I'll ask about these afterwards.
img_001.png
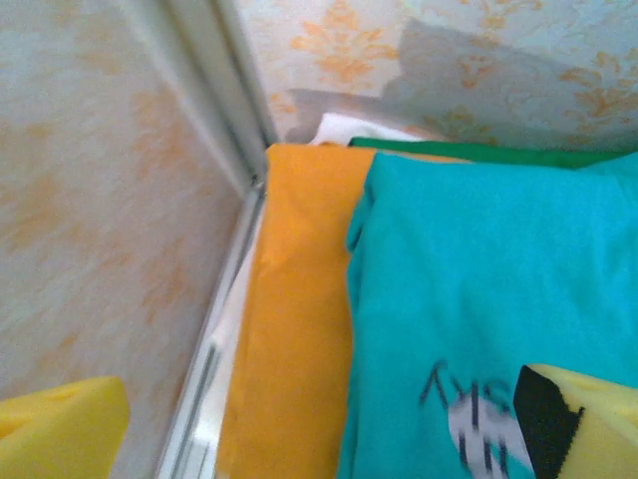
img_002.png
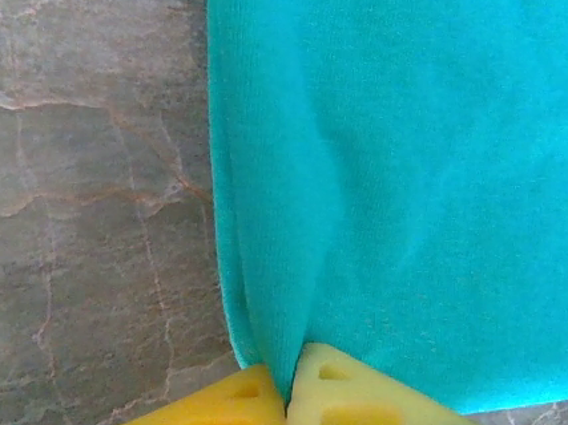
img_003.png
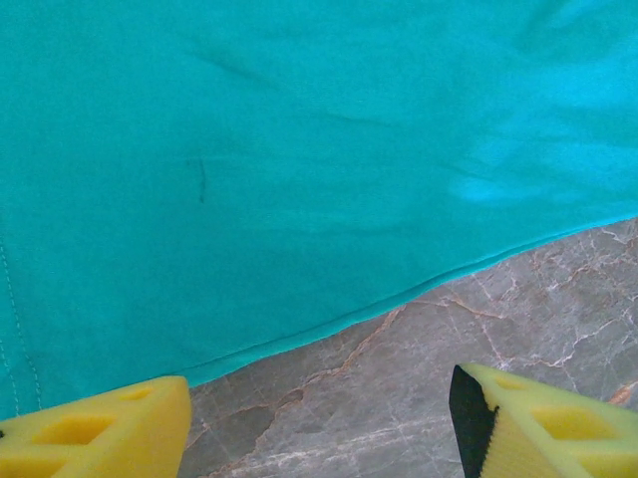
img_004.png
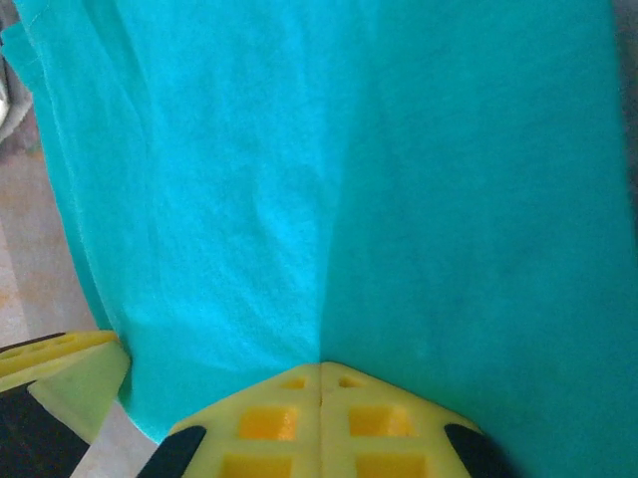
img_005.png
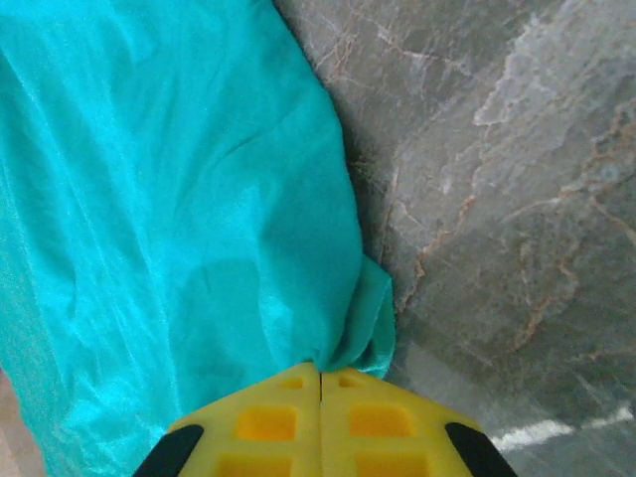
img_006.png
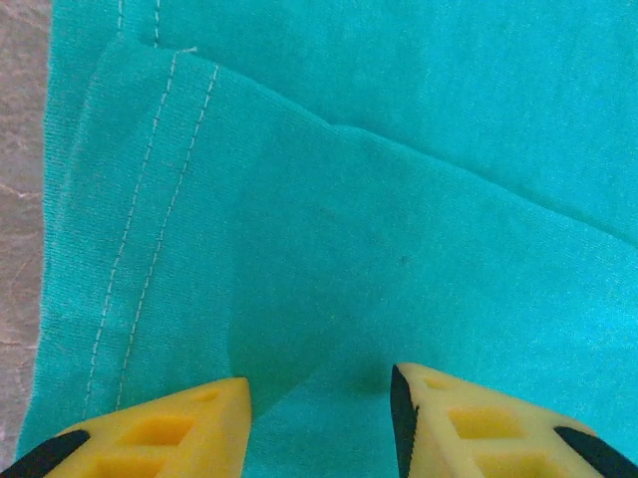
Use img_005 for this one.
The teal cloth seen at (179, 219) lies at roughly 5.6 in from the camera.
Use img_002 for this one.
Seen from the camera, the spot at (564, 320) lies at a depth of 4.7 in.
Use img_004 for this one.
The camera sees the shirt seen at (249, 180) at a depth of 4.1 in.
